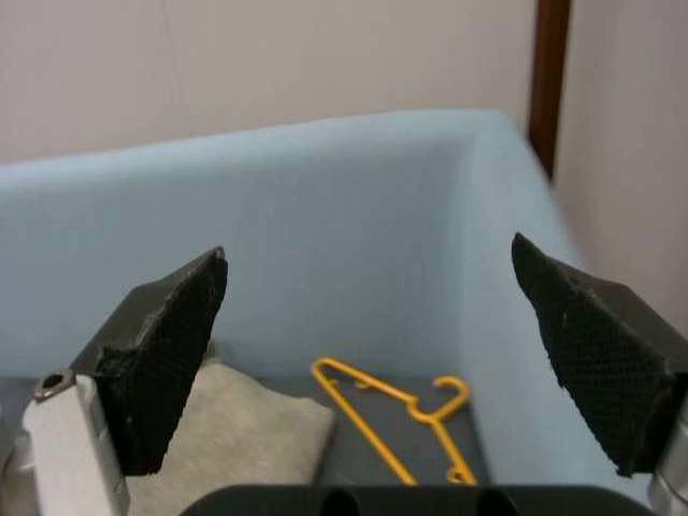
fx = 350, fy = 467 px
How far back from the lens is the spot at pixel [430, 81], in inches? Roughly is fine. Approximately 28 inches.
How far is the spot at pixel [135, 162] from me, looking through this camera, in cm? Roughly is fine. Approximately 68 centimetres.
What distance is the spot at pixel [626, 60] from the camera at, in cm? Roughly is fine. Approximately 66 centimetres.
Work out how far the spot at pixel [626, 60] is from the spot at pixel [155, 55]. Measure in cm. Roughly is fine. Approximately 95 centimetres.
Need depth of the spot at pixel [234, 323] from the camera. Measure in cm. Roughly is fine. Approximately 71 centimetres.
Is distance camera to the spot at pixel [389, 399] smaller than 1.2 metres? Yes.
